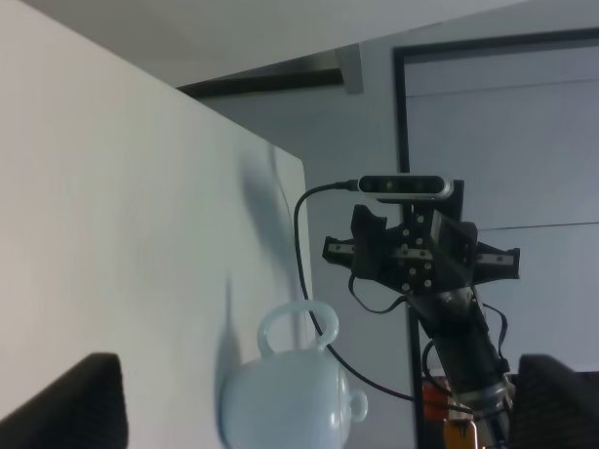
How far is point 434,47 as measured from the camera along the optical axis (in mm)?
1275

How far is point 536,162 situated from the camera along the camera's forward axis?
1.23 meters

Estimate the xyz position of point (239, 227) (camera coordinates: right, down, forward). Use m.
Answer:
(-0.054, 0.003, 0.529)

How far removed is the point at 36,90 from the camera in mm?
250

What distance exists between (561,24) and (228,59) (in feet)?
2.84

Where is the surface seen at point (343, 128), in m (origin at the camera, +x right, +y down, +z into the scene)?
(0.100, -0.217, 1.335)

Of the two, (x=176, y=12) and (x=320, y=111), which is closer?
(x=176, y=12)

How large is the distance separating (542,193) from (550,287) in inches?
7.58

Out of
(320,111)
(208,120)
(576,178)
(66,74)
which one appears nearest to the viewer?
(66,74)

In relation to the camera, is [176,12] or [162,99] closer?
[162,99]

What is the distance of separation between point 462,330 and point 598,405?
43.4 centimetres

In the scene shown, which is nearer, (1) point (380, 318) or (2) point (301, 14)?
(2) point (301, 14)

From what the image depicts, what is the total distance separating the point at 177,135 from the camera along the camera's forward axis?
399 mm

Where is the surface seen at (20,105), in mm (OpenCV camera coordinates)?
(-110, -47, 238)

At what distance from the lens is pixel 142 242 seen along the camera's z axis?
13.10 inches

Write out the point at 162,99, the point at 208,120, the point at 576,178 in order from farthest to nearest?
the point at 576,178 > the point at 208,120 > the point at 162,99

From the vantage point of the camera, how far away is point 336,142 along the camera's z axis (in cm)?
133.8

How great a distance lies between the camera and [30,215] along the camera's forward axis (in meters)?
0.24

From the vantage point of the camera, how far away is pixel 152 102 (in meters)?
0.36

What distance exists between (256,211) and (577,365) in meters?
0.90

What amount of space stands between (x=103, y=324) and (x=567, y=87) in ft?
3.88

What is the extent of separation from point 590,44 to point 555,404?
4.287ft

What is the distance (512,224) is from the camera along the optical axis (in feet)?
4.05
